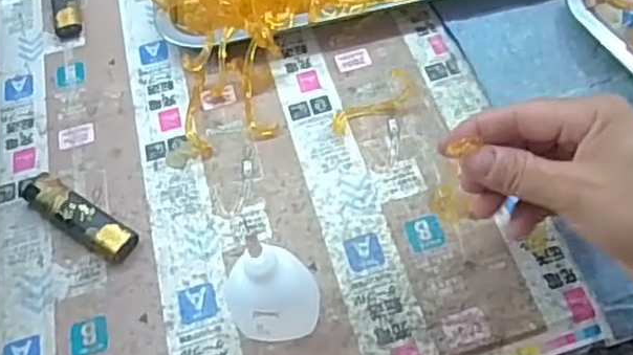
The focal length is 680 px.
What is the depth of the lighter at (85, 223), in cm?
40.5
